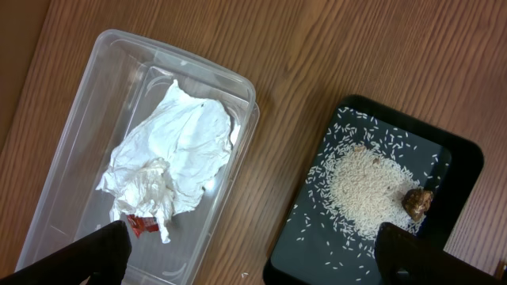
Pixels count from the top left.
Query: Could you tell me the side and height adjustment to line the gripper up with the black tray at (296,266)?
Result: right by 6.3 cm, down by 24.1 cm
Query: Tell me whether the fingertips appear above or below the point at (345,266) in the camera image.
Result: above
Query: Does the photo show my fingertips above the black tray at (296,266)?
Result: yes
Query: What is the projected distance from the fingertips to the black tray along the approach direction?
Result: 18.6 cm
